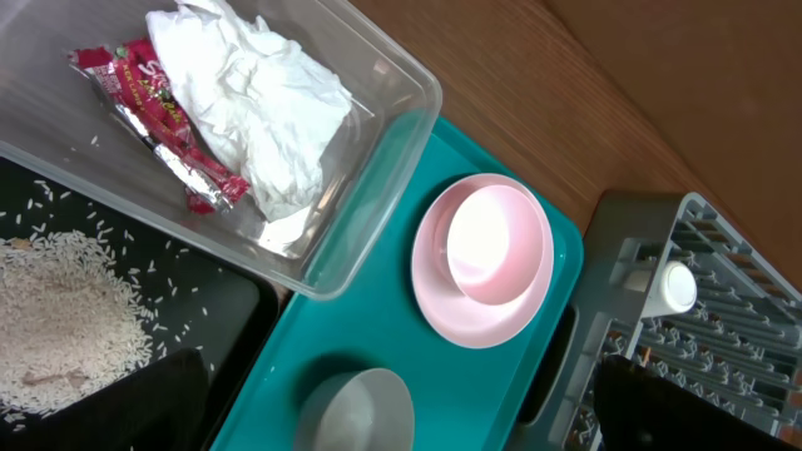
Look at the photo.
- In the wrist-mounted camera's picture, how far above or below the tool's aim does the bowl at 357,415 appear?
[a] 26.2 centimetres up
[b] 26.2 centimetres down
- [b]
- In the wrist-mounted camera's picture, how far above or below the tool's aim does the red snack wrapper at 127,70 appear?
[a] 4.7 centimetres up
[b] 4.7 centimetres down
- [a]
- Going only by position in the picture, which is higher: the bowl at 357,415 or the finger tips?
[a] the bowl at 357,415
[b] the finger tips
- [b]
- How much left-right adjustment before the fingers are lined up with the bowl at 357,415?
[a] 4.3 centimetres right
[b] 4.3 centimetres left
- [b]
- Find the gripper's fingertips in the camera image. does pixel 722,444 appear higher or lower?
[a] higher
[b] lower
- [b]
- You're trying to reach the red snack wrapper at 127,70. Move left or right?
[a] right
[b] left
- [b]
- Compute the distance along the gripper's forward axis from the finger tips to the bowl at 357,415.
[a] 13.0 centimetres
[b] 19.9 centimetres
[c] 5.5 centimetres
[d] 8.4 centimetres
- [b]
